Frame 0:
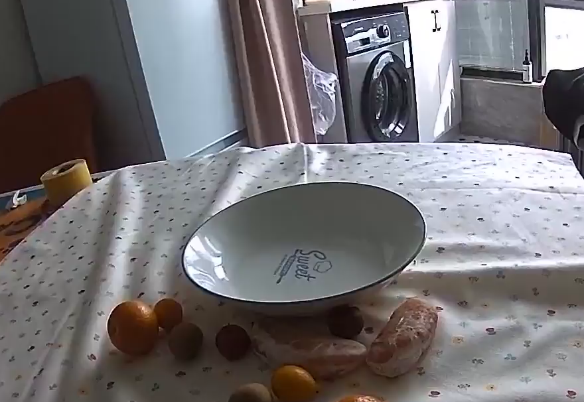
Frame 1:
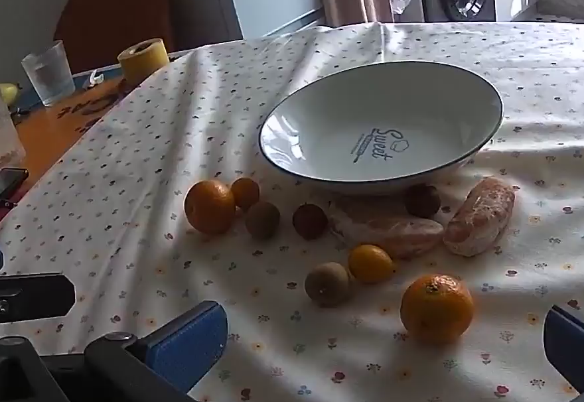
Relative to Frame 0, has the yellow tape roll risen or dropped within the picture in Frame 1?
Risen

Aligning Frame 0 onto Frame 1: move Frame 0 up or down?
Up

